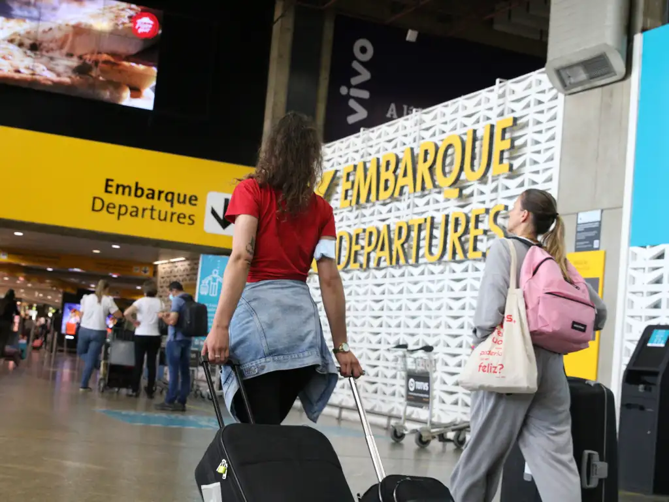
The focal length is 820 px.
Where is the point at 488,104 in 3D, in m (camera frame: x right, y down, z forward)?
(1.78, -1.69, 9.53)

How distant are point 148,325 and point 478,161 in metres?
4.88

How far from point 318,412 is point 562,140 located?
6226 millimetres

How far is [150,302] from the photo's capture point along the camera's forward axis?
10.9 metres

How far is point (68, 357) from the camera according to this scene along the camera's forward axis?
29547mm

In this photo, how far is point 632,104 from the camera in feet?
24.9

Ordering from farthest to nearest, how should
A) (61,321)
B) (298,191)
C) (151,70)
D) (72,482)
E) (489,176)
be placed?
(61,321) → (151,70) → (489,176) → (72,482) → (298,191)

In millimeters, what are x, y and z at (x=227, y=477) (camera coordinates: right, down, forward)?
(-310, 654, 2377)

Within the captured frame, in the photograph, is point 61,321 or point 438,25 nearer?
point 438,25

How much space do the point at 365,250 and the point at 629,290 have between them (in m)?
4.88

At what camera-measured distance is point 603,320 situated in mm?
3572

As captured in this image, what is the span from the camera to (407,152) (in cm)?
1088

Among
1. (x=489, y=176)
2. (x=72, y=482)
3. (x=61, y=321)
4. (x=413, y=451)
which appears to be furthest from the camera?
(x=61, y=321)

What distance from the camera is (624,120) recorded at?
7715 millimetres

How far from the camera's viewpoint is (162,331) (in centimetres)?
1148

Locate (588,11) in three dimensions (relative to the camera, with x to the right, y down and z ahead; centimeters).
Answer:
(245, -231, 795)

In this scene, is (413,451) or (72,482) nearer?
(72,482)

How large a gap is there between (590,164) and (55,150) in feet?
31.4

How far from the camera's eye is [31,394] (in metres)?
10.1

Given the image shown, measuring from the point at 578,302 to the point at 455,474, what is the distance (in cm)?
87

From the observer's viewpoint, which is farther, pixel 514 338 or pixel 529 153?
pixel 529 153

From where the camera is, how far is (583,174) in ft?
26.3

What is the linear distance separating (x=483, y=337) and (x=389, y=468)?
3.05 m
